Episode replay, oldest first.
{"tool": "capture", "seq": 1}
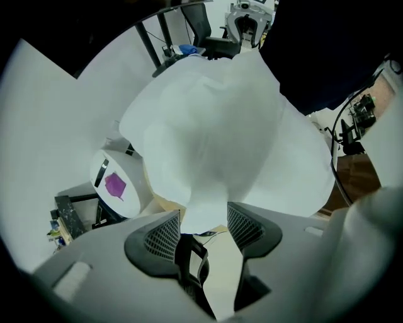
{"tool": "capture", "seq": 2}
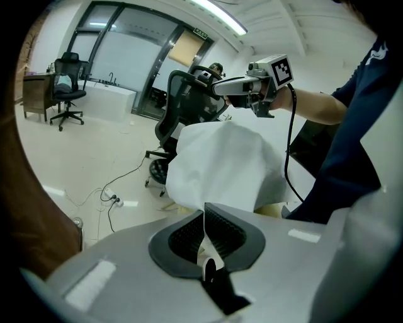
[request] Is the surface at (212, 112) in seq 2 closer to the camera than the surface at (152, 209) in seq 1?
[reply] yes
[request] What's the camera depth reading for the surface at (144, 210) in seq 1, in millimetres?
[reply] 959
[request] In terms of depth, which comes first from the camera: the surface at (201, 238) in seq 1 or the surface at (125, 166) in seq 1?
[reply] surface at (125, 166) in seq 1
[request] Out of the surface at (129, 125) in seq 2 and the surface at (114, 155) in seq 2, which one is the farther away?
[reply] surface at (129, 125) in seq 2
